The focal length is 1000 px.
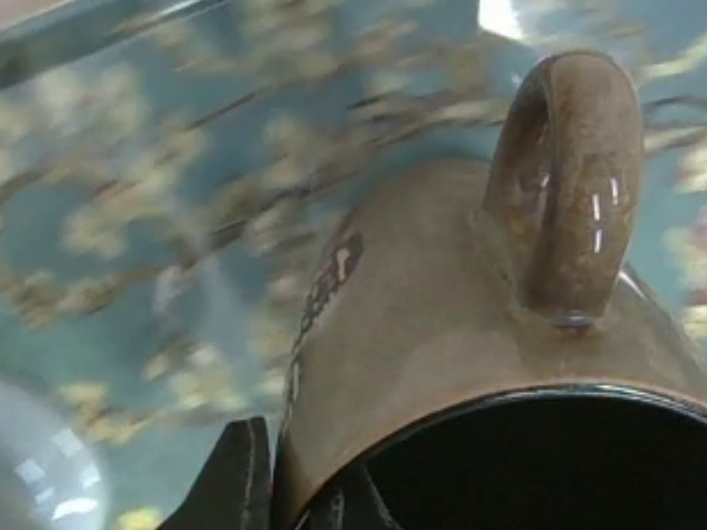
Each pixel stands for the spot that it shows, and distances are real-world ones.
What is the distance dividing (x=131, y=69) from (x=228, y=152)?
0.92 inches

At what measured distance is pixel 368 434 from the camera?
4.36 inches

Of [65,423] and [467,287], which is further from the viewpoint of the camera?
[65,423]

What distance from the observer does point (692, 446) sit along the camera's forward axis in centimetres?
13.8

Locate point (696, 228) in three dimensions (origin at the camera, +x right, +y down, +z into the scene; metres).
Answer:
(0.066, -0.007, 0.198)

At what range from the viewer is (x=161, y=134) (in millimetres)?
189

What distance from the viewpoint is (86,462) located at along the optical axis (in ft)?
0.731

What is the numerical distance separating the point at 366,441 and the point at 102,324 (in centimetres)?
11.2

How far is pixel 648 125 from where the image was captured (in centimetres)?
18.8

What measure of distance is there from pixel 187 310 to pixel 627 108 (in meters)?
0.117

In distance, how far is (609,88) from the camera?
0.113 m

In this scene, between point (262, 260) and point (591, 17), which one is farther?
point (262, 260)

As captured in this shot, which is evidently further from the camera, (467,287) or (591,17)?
(591,17)

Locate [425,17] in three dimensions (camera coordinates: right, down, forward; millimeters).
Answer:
(12, -43, 179)

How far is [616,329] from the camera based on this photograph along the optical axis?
0.118 m

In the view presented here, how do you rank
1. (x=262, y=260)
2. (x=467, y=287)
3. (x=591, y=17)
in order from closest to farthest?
(x=467, y=287) < (x=591, y=17) < (x=262, y=260)

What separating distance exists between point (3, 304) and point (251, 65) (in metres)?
0.074

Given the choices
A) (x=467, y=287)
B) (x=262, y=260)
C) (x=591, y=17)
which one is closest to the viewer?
(x=467, y=287)

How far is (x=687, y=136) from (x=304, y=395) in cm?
9.8

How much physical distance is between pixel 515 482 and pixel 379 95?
0.074 metres

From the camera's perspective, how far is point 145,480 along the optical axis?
22.7cm

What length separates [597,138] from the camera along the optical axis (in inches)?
4.30

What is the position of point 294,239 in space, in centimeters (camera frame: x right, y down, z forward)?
(-1.2, -0.5, 19.8)
